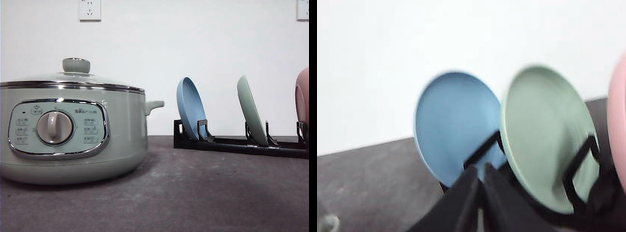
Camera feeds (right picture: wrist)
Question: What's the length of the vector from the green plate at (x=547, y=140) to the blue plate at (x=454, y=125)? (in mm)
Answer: ~169 mm

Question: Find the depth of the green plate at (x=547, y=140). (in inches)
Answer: ~19.0 in

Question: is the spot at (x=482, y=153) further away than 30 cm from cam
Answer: yes

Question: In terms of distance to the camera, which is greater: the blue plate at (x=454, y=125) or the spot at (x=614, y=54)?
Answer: the spot at (x=614, y=54)

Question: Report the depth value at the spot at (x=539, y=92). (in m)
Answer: ~0.493 m

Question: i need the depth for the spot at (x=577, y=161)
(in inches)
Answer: ~17.6 in

